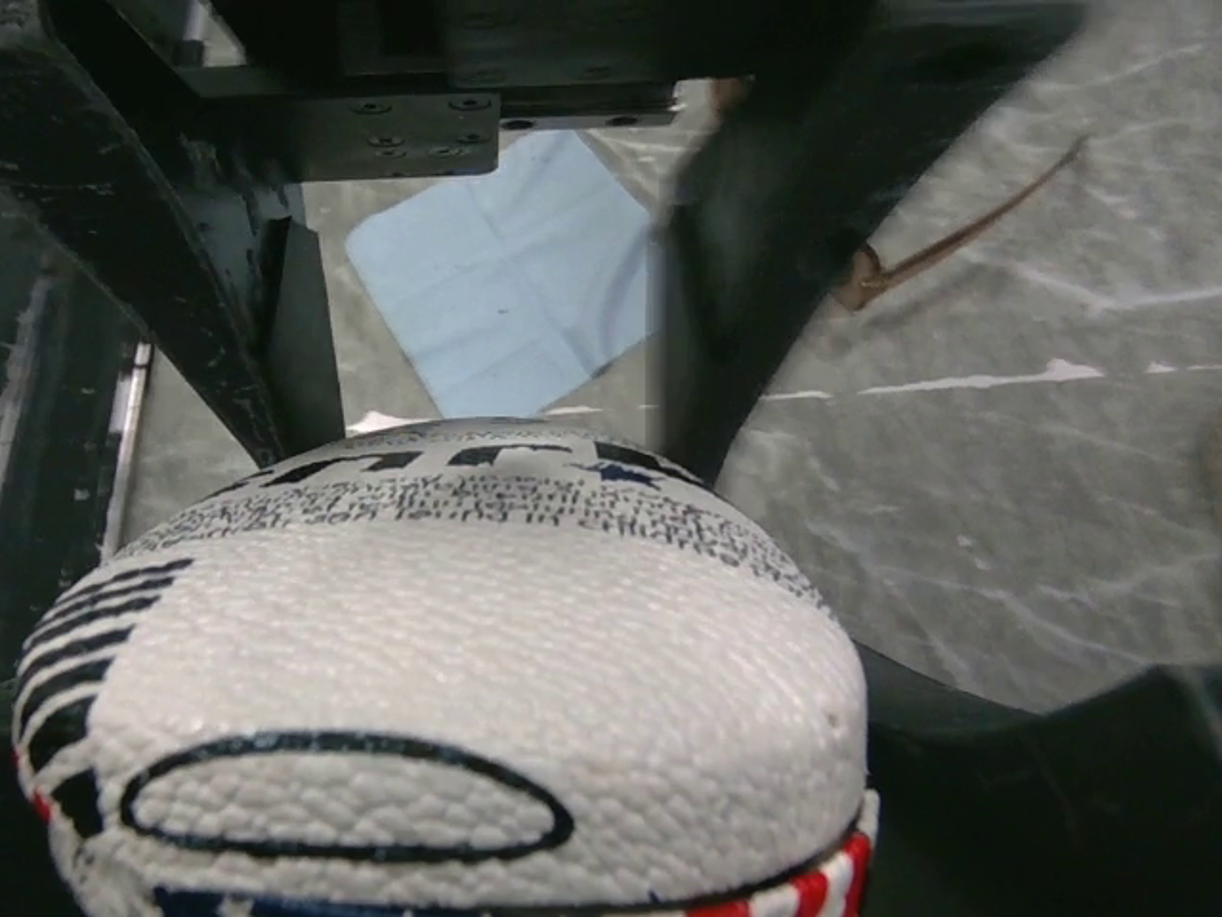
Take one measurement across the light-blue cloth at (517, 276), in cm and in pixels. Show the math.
Actual span ~ 13.6 cm
Edges: (401, 346), (638, 204)
Span in pixels = sqrt((638 - 401)**2 + (346 - 204)**2) = 276 px
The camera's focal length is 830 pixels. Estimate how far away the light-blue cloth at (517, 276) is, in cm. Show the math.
Depth = focal length * actual span / span in pixels = 830 * 13.6 / 276 = 40.9 cm
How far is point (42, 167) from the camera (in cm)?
8.6
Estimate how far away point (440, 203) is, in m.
0.42
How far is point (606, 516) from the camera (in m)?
0.07
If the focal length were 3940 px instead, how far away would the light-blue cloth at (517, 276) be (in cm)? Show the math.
Depth = focal length * actual span / span in pixels = 3940 * 13.6 / 276 = 194.1 cm
